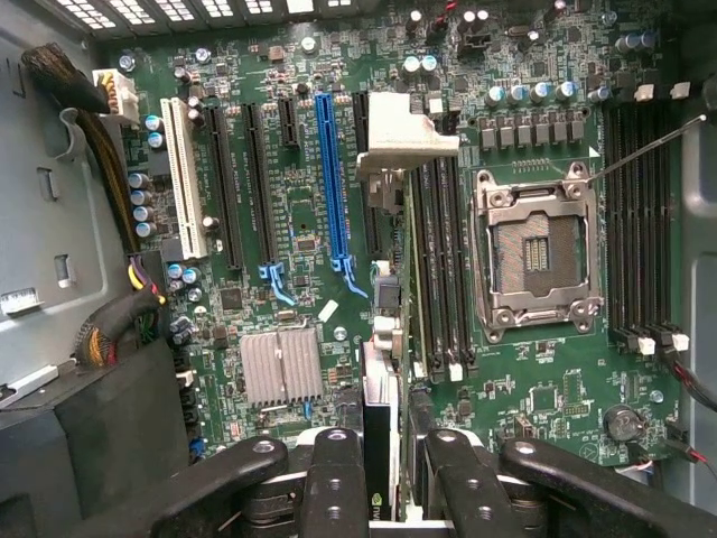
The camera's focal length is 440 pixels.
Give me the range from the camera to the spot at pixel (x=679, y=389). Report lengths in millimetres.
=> Roughly 279 mm
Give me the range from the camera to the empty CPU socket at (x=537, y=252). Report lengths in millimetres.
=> Roughly 261 mm
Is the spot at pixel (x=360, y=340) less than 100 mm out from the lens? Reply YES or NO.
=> NO
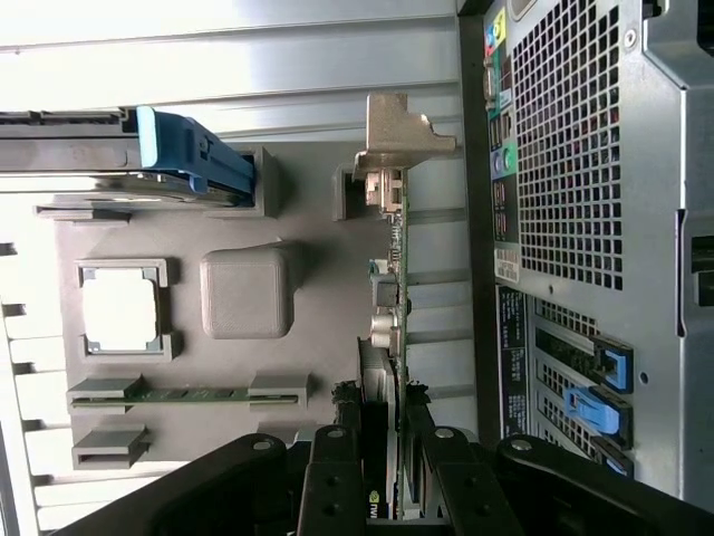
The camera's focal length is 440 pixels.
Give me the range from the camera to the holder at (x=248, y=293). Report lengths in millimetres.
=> Roughly 141 mm
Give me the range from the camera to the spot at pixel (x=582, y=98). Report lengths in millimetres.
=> Roughly 162 mm
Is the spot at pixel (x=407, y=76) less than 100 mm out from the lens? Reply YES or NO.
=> NO
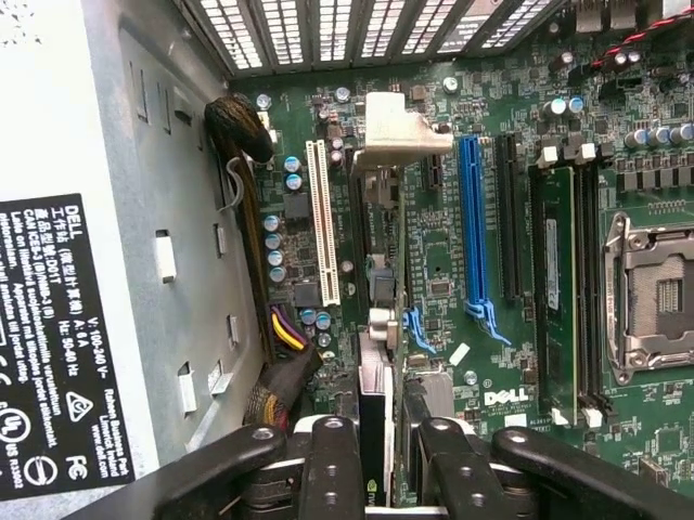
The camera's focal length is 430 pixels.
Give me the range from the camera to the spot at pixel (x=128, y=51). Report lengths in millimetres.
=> Roughly 105 mm
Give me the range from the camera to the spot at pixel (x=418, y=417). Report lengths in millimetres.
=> Roughly 118 mm
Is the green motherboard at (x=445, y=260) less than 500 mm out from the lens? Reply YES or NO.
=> YES
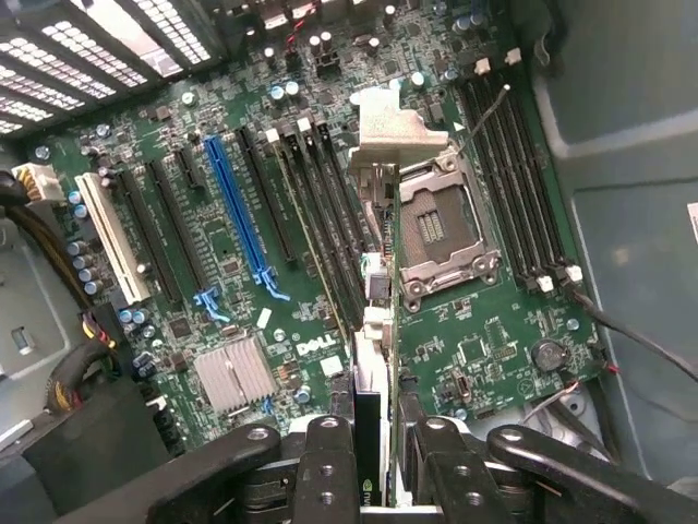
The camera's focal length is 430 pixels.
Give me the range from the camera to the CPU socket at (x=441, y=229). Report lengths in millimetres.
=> Roughly 288 mm
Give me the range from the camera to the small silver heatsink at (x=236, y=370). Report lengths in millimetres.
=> Roughly 284 mm
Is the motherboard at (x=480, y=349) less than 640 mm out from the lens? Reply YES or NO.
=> YES
